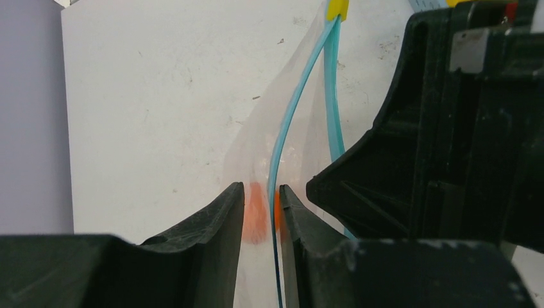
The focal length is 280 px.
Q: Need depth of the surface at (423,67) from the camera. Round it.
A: 3 in.
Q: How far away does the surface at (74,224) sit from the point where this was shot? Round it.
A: 20 in.
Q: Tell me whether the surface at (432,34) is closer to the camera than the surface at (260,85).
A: Yep.
